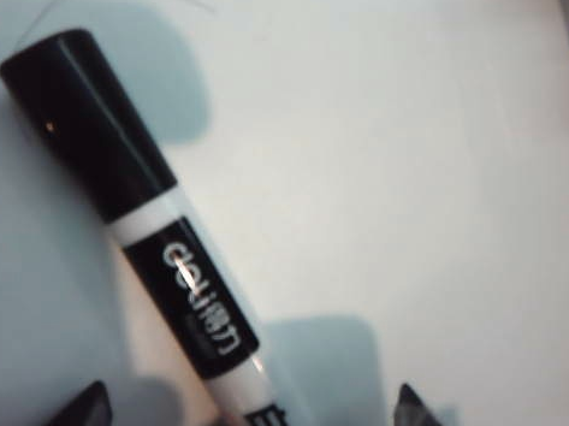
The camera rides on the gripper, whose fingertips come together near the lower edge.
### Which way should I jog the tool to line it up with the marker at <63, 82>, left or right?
left

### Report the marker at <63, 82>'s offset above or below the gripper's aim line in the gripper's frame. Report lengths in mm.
up 51 mm

